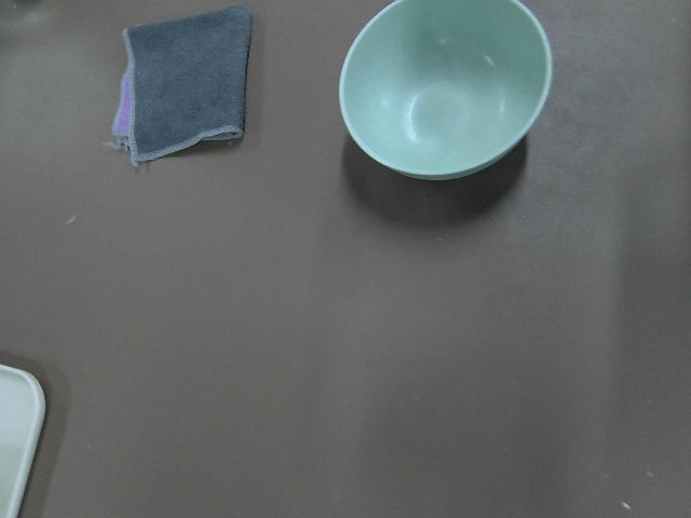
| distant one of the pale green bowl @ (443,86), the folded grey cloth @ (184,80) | folded grey cloth |
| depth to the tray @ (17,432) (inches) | 16.5 |
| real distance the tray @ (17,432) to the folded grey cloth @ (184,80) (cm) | 33.1 |
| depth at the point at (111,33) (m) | 0.481 |
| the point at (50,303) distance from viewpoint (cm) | 43.9 |
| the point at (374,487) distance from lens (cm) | 33.3 |
